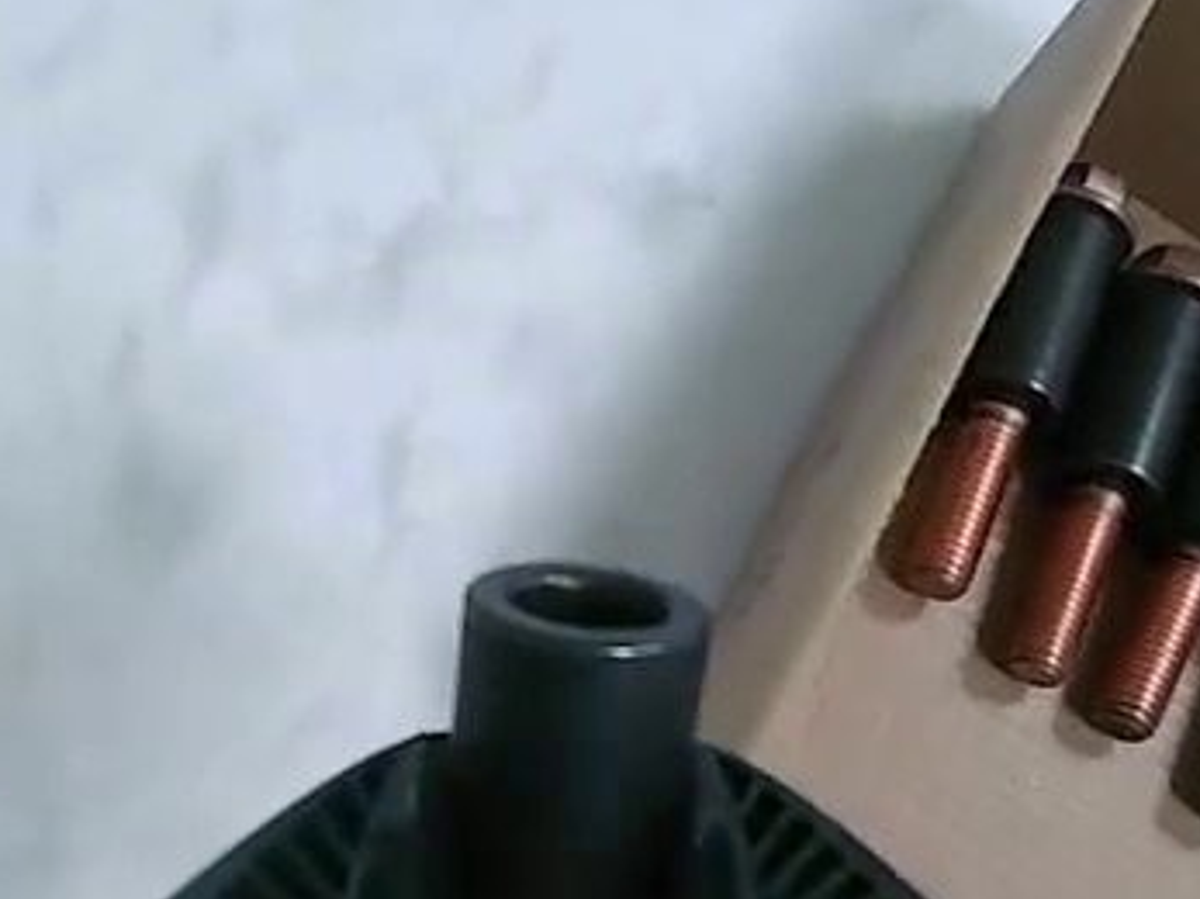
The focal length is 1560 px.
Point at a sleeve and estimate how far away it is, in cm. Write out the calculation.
Location: (579, 696)
Edges: (422, 810), (692, 823)
Size in pixels = √((692 − 422)² + (823 − 810)²) = 270 px
True size ≈ 2.2 cm
Depth = focal length × true size / size in pixels = 1560 × 2.2 / 270 = 12.7 cm
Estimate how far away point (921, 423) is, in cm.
18.3
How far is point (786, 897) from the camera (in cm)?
11.3
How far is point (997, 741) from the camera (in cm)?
22.7
